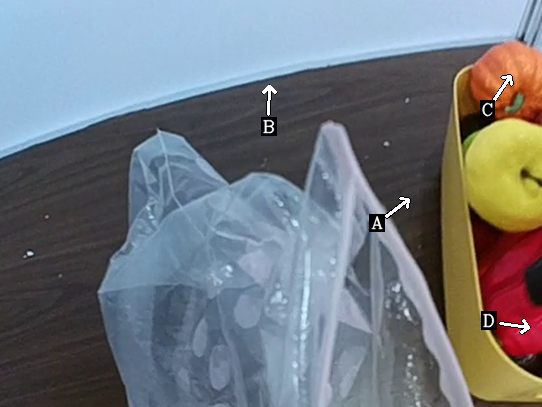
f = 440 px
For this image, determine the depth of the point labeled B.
55.1 cm.

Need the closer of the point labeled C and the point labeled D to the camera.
The point labeled D.

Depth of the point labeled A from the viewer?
42.8 cm.

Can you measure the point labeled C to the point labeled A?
16.1 cm.

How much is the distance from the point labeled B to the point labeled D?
42.7 cm.

